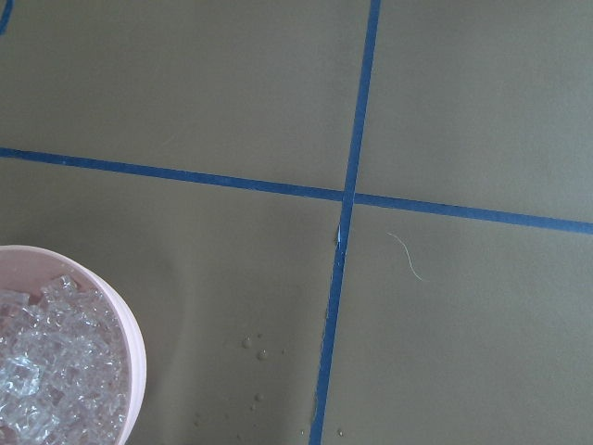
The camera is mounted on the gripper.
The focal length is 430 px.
Query: Compare the spot at (97, 405) with the spot at (355, 137): which one is closer to the camera?
Result: spot at (97, 405)
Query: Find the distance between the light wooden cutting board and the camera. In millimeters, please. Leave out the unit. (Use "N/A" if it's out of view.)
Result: N/A
